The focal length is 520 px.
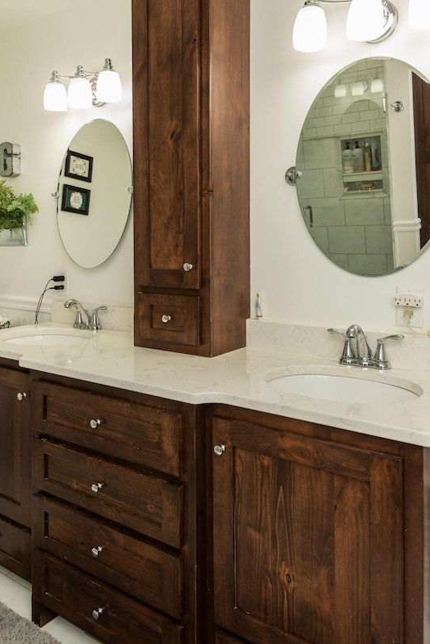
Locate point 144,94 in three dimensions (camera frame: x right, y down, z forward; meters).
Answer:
(-0.27, -0.87, 1.95)

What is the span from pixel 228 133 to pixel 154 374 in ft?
3.08

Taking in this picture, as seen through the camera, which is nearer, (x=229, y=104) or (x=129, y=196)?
(x=229, y=104)

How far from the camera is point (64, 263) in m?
2.74

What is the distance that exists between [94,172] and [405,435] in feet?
6.60

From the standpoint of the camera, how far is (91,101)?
96.4 inches

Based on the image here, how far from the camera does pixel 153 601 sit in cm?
152

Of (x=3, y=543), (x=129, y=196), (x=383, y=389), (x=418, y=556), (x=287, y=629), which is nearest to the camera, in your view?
(x=418, y=556)

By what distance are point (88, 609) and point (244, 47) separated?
2.06 m

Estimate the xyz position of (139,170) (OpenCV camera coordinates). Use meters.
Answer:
(-0.29, -0.59, 1.99)

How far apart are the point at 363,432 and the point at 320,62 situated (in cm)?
135

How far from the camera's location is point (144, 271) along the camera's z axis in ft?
6.62

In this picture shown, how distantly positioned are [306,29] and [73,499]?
1731mm

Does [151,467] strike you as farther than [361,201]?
No

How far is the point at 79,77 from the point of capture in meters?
2.41

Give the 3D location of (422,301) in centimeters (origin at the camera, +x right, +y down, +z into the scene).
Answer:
(67, -7, 170)

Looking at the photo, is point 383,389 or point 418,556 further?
point 383,389

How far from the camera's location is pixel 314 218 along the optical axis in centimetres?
190

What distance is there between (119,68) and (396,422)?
6.78ft

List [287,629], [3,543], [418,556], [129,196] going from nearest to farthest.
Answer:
[418,556]
[287,629]
[3,543]
[129,196]

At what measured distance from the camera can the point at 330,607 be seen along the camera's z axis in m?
1.25

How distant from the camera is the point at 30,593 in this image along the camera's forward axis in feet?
6.67

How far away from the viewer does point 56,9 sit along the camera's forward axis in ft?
8.56
